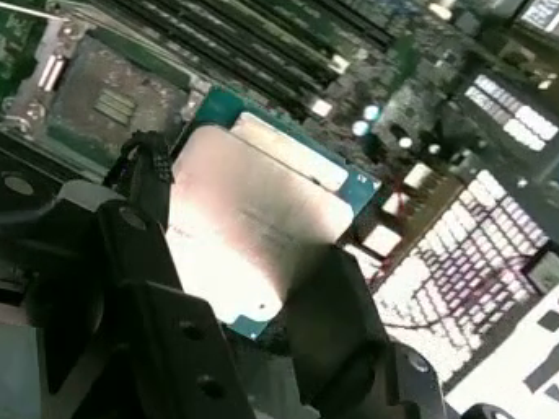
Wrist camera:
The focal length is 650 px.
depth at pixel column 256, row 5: 318 millimetres.
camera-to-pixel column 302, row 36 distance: 326 millimetres.
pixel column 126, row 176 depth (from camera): 143 millimetres.
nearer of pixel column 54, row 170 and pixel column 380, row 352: Pixel column 380, row 352.
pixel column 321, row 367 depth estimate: 140 millimetres.
